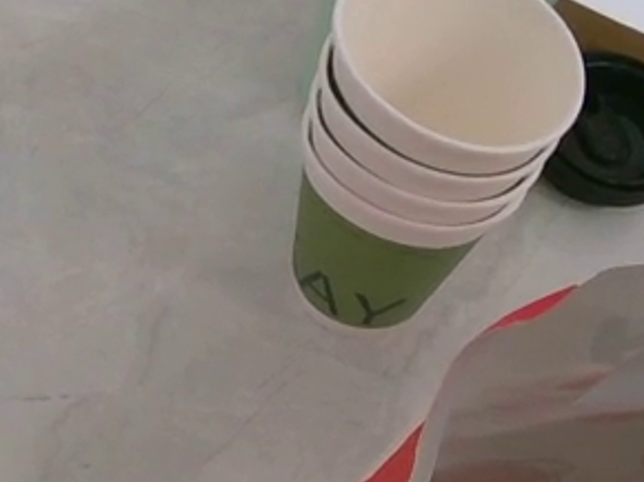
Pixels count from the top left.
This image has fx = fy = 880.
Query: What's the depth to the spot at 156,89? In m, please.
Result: 0.465
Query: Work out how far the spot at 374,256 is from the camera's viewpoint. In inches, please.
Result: 13.3
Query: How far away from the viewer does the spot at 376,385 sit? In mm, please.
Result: 396
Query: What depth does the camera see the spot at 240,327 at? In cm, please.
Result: 39.9
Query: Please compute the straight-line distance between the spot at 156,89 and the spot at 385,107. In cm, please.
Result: 22.0
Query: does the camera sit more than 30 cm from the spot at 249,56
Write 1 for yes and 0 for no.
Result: 1
